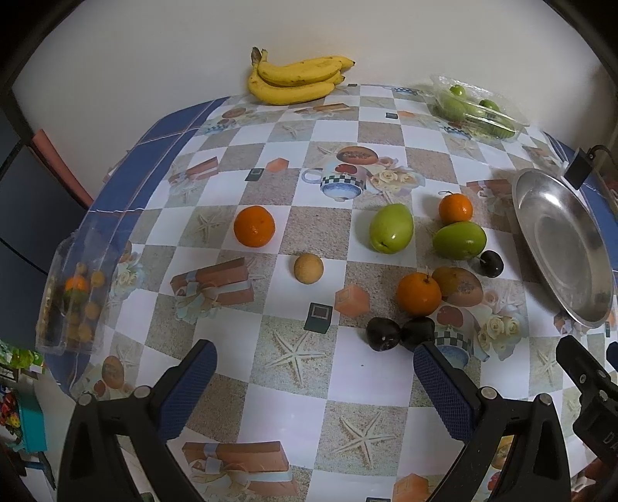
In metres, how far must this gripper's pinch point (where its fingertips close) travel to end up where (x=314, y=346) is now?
0.062

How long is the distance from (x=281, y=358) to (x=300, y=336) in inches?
0.95

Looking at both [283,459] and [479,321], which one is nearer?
[283,459]

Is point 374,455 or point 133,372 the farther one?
point 133,372

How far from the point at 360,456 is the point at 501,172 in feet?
1.280

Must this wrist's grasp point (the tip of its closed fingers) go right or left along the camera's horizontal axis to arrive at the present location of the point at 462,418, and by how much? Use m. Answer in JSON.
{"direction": "right", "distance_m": 0.052}

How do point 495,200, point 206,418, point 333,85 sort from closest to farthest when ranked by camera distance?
point 206,418
point 495,200
point 333,85

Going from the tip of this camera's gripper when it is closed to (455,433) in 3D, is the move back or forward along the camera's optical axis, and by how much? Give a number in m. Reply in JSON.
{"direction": "back", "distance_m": 0.070}

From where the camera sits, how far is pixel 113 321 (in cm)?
22.0

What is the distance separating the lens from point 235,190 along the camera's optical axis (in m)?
0.276

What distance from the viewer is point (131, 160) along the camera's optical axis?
0.397m

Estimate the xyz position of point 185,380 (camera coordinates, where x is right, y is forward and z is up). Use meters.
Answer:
(-0.049, 0.075, -0.042)

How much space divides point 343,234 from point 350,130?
188 mm

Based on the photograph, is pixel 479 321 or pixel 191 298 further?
pixel 191 298

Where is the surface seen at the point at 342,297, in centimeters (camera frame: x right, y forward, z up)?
(2.5, 20.2, -2.2)

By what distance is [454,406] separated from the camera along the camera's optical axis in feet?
0.214

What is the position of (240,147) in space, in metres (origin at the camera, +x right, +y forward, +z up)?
(-0.112, 0.316, 0.191)

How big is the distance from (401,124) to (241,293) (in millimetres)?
334

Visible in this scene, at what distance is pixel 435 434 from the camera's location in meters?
0.140

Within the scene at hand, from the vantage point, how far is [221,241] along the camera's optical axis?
0.245m

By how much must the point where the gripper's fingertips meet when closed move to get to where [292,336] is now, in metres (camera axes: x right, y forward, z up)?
(-0.017, 0.062, -0.018)

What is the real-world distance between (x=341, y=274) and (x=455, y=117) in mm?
357

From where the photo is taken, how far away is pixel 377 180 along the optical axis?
9.93 inches

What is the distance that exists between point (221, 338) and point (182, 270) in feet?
0.316

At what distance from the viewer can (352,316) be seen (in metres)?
0.193

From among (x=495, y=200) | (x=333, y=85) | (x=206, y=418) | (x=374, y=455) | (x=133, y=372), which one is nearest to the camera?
(x=374, y=455)

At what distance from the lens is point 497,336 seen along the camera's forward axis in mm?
164
